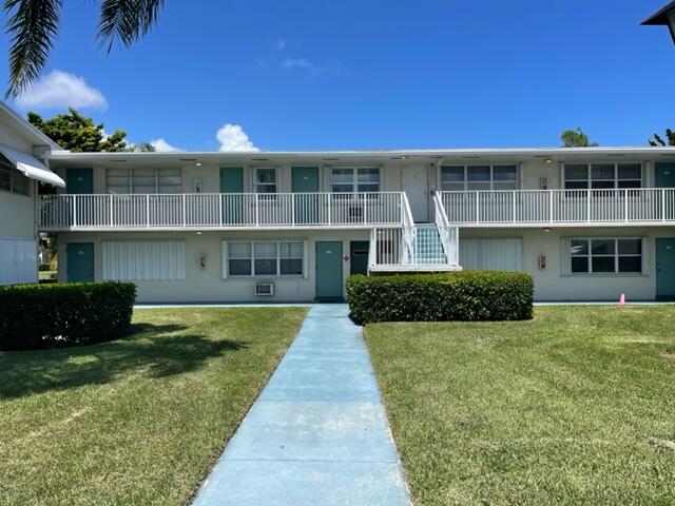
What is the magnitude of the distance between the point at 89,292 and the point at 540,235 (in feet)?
48.1

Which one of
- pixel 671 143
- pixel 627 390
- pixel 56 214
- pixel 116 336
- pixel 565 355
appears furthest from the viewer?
pixel 671 143

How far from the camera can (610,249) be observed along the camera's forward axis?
18.1 meters

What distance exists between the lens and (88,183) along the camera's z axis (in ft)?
58.9

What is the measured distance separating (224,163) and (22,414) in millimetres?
13414

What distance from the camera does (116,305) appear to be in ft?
33.8

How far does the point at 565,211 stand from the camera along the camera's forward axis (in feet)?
56.1

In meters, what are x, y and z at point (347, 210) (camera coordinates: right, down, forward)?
(0.35, -1.49, 17.53)

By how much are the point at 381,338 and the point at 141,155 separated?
434 inches

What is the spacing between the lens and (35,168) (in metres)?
14.5

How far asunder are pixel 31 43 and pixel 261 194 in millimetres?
8067

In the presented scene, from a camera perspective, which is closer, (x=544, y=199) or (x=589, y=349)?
(x=589, y=349)

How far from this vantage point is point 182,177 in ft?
59.5

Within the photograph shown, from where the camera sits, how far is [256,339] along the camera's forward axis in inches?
394

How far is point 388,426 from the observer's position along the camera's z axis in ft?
16.8

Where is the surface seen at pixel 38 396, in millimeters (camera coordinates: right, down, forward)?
(-3616, 1741, 6094)

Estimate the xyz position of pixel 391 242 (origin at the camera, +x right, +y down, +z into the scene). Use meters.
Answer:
(1.72, -0.32, 15.99)

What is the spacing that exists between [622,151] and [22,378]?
693 inches

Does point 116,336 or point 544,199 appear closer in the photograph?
point 116,336

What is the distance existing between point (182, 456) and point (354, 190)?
1463cm

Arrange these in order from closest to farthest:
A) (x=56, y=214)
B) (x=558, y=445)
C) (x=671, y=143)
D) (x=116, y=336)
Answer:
(x=558, y=445), (x=116, y=336), (x=56, y=214), (x=671, y=143)

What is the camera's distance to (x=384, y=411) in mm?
5645
